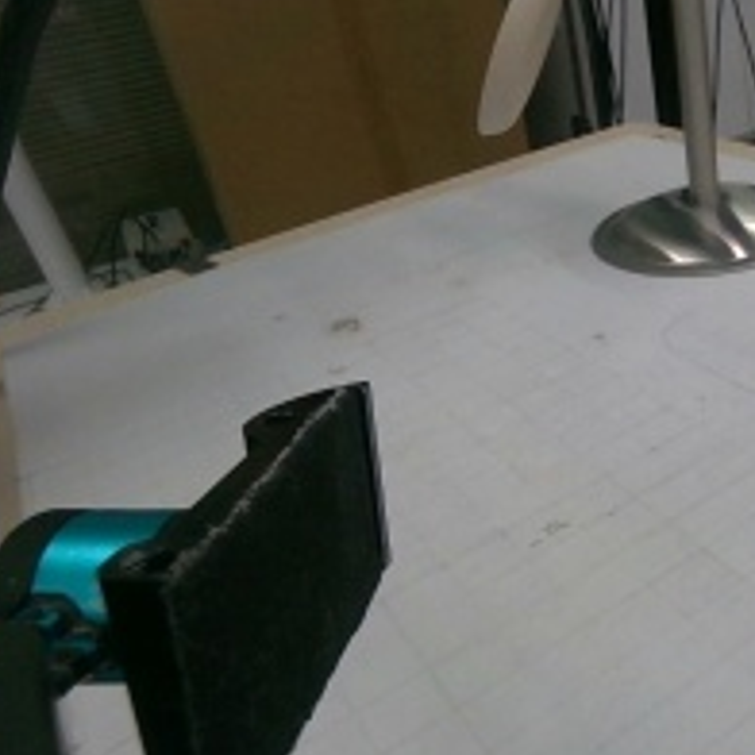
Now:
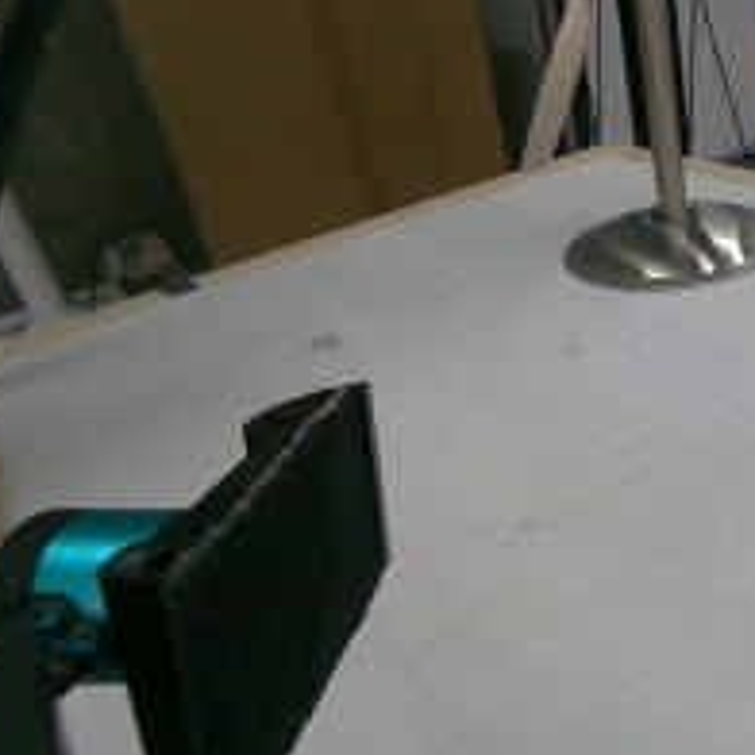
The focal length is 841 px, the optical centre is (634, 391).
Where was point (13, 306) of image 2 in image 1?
[34, 279]
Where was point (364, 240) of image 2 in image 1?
[384, 220]
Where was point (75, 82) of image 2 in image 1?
[94, 55]
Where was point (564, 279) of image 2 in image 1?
[591, 263]
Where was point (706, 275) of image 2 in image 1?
[739, 261]
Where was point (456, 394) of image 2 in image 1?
[480, 383]
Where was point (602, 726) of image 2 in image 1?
[639, 746]
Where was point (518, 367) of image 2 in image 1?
[544, 355]
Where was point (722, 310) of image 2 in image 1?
out of view
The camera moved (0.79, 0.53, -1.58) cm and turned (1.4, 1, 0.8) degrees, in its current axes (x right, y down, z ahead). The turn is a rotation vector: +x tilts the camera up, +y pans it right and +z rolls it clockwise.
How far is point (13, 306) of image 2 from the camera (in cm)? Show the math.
In image 1: (34, 279)
Lens distortion: too large to triangulate
Estimated depth ~ 232.1 cm
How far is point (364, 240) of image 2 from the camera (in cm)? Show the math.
In image 1: (384, 220)
Lens distortion: small
Corrected for the turn = (384, 220) rotated by (-1.4, -1, -0.8) degrees = (367, 244)
Disparity in y = 244 - 240 = 4 px, too small to triangulate
Estimated depth ~ 65.2 cm
